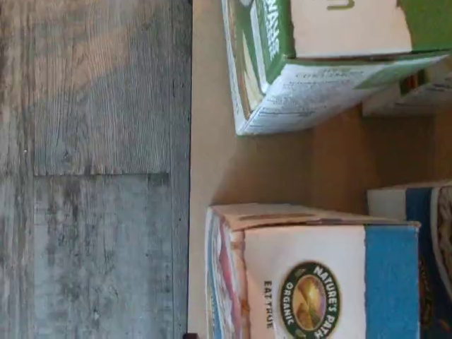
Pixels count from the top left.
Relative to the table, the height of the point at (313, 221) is 7.9 in.
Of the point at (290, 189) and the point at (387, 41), the point at (290, 189) is lower.
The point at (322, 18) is 8.0 in above the table.
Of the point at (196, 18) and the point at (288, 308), the point at (196, 18) is lower.
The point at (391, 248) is 7.9 in above the table.
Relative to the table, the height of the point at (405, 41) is 7.9 in.
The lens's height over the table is 13.6 in.
